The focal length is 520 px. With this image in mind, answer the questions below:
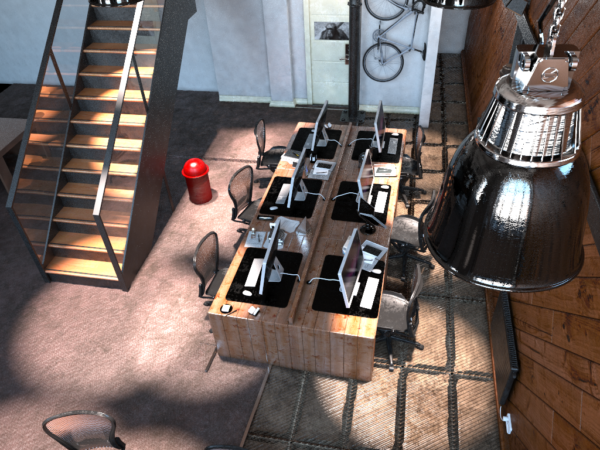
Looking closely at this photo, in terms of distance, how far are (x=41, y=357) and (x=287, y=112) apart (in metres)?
6.32

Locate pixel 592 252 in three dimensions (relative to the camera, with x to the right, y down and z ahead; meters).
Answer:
(1.82, 0.17, 3.24)

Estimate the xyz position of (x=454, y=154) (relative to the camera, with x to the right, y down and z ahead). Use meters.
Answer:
(0.42, -0.19, 1.43)

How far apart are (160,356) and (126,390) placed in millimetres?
510

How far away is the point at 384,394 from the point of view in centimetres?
543

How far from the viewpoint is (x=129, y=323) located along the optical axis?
633 centimetres

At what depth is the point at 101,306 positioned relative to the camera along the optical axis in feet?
21.6

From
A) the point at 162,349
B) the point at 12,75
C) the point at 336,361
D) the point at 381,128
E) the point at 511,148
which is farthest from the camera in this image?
the point at 12,75

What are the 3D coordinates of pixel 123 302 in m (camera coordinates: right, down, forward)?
(-2.23, 0.99, 6.59)

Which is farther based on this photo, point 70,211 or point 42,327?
point 70,211

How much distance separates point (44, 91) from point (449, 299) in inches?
225

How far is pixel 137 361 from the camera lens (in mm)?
5891

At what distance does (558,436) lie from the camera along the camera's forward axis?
357 cm

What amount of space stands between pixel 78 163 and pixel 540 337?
237 inches

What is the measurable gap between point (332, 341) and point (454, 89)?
7.33 metres

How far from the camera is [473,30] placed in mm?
10461

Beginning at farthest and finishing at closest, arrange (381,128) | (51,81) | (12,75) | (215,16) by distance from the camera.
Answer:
(12,75) → (215,16) → (381,128) → (51,81)

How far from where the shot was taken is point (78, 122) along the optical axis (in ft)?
23.2

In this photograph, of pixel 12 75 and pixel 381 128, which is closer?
pixel 381 128

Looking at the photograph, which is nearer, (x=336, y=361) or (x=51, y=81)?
(x=336, y=361)

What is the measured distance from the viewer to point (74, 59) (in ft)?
23.3

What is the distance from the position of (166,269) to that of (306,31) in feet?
17.2

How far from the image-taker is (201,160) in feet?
25.7
